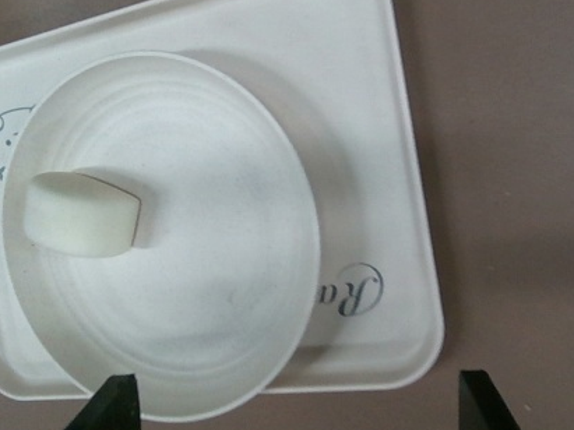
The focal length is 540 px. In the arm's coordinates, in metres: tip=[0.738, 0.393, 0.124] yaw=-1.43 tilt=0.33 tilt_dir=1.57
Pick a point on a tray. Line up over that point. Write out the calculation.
Tray: at (299, 30)
Spot straight below the gripper: (386, 285)
Offset right in the picture ≈ -0.043 m
Offset up in the picture ≈ 0.130 m
Picture right, in the arm's axes = (cos(yaw), sin(yaw)) = (cos(-1.43), sin(-1.43)) = (0.140, -0.990)
Picture up, in the arm's axes = (-sin(yaw), cos(yaw)) = (0.990, 0.140)
Move = offset right × picture right + offset up × picture up = -0.043 × (0.140, -0.990) + 0.130 × (0.990, 0.140) = (0.123, 0.061) m
Target = tip + move = (0.738, 0.393) + (0.123, 0.061) = (0.861, 0.454) m
Distance to move = √(0.123² + 0.061²) = 0.137 m
Already lined up (within 0.02 m)? 0.137 ≥ 0.02, so no
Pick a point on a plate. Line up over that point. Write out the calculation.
Plate: at (200, 312)
Spot straight below the gripper: (386, 285)
Offset right in the picture ≈ -0.108 m
Offset up in the picture ≈ -0.023 m
Picture right, in the arm's axes = (cos(yaw), sin(yaw)) = (cos(-1.43), sin(-1.43)) = (0.140, -0.990)
Picture up, in the arm's axes = (-sin(yaw), cos(yaw)) = (0.990, 0.140)
Move = offset right × picture right + offset up × picture up = -0.108 × (0.140, -0.990) + (-0.023) × (0.990, 0.140) = (-0.038, 0.104) m
Target = tip + move = (0.738, 0.393) + (-0.038, 0.104) = (0.700, 0.497) m
Distance to move = √((-0.038)² + 0.104²) = 0.111 m
Already lined up (within 0.02 m)? 0.111 ≥ 0.02, so no
